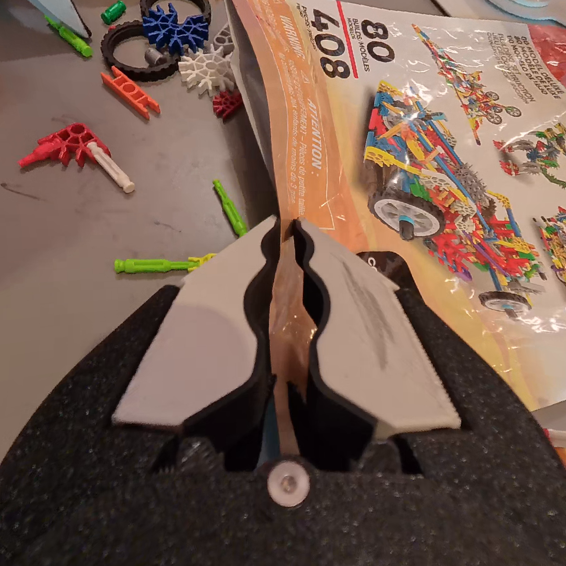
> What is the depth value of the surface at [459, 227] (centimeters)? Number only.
19
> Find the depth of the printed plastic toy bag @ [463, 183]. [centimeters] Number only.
20
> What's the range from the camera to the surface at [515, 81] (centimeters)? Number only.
24
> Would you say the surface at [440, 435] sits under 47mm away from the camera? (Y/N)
N
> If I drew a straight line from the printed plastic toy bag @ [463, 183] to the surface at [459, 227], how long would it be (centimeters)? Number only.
3
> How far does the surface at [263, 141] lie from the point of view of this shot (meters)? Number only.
0.16
